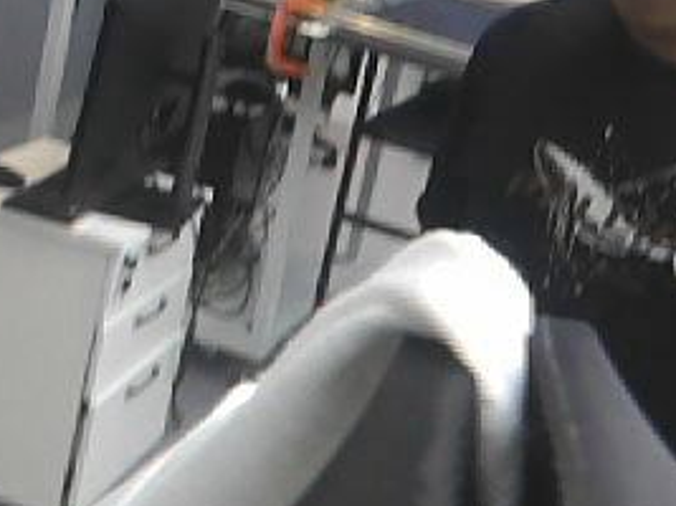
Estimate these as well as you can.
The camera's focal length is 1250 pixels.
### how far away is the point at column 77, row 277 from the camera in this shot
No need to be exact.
260 cm.

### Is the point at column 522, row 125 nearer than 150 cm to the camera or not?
Yes.

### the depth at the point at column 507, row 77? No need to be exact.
109 cm.

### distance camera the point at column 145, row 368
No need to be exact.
292 cm.

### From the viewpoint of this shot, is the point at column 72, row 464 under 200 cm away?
No.

